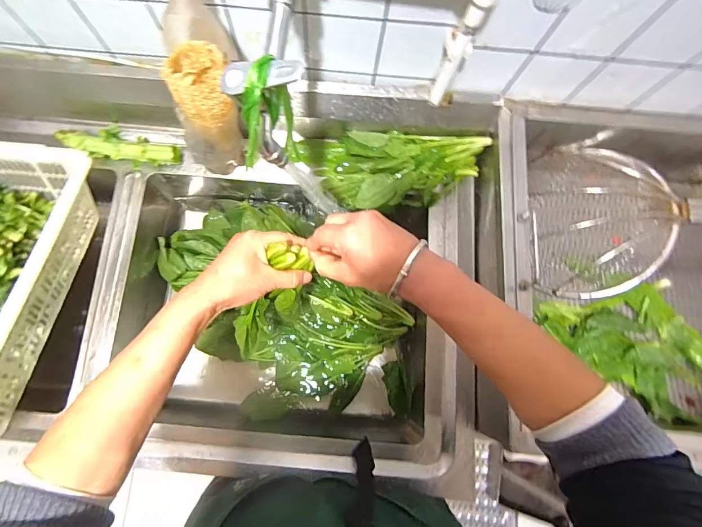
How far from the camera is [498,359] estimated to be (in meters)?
0.337

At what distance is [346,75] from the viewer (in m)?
0.576

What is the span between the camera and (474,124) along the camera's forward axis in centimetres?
62.5

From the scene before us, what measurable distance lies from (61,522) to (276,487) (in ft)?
0.758

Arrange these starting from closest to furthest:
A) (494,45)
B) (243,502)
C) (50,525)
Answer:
(50,525), (243,502), (494,45)

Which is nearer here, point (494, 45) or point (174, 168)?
point (494, 45)

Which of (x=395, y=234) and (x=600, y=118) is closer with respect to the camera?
(x=395, y=234)

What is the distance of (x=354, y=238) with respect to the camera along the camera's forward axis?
0.344 metres

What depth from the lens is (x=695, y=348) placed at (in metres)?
0.676

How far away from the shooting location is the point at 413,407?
690 millimetres

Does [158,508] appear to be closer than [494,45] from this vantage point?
No

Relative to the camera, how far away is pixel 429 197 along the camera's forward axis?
0.648 metres

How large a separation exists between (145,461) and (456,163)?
26.19 inches

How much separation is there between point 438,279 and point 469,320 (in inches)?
1.72

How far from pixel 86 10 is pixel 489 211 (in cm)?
63.9

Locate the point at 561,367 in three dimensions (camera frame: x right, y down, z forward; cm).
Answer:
(16.8, 8.3, 32.3)

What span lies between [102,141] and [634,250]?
857mm

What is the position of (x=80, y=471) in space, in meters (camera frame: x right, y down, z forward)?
(-0.213, 0.163, 0.290)

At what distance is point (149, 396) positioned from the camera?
0.329m

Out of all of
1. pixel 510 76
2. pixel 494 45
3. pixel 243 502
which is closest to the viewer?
pixel 243 502

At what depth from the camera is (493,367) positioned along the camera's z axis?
0.341 metres

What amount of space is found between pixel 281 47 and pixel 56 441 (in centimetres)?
39.6

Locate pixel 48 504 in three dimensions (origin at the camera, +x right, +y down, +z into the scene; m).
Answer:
(-0.222, 0.176, 0.269)
